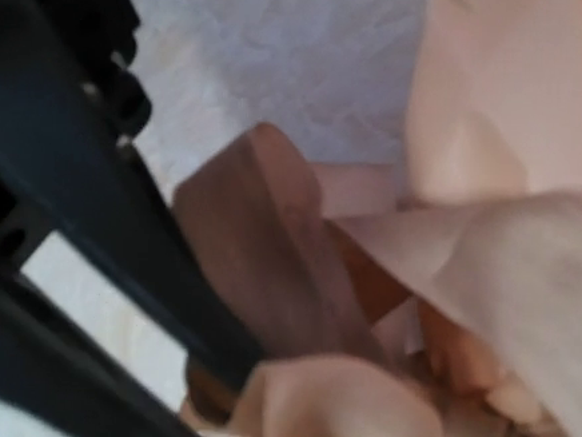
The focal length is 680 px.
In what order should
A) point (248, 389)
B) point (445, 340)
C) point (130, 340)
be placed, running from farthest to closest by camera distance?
point (130, 340)
point (445, 340)
point (248, 389)

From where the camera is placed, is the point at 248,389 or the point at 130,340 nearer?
the point at 248,389

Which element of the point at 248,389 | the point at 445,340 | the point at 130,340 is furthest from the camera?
the point at 130,340

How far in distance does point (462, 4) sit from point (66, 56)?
0.080 m

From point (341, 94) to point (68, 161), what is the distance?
15.7cm

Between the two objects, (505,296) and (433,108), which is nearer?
(505,296)

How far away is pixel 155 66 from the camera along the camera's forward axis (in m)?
0.308

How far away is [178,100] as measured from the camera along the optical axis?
0.287 m

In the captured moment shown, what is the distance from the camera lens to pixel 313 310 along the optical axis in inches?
4.64

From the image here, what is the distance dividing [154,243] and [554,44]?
7.9cm

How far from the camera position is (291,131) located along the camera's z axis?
24.4 centimetres

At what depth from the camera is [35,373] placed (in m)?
0.090

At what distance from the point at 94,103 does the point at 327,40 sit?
0.562 feet

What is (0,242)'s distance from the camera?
135mm

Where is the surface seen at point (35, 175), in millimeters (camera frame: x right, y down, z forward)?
(-36, -6, 93)

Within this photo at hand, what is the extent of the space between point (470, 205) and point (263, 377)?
2.05 inches

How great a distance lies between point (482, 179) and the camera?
0.121 metres

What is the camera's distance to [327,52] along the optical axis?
9.90 inches

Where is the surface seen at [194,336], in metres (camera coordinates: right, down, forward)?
(-0.014, 0.017, 0.097)

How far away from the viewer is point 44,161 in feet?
0.307

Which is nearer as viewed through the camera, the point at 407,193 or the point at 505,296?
the point at 505,296

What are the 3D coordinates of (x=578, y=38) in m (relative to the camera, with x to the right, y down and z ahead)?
(0.052, -0.032, 0.114)

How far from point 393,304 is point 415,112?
41mm
